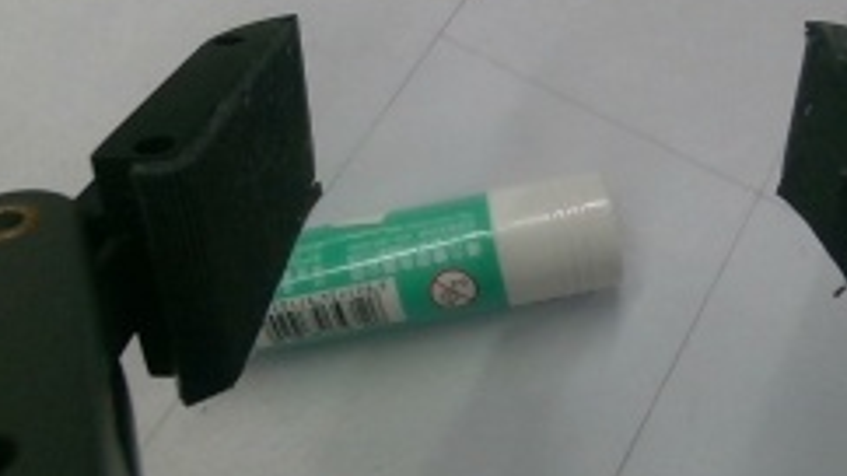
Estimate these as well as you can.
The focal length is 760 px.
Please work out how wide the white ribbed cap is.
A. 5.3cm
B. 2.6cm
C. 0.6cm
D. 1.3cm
B
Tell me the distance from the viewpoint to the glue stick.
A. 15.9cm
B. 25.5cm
A
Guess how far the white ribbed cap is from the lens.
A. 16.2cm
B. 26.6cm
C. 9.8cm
A
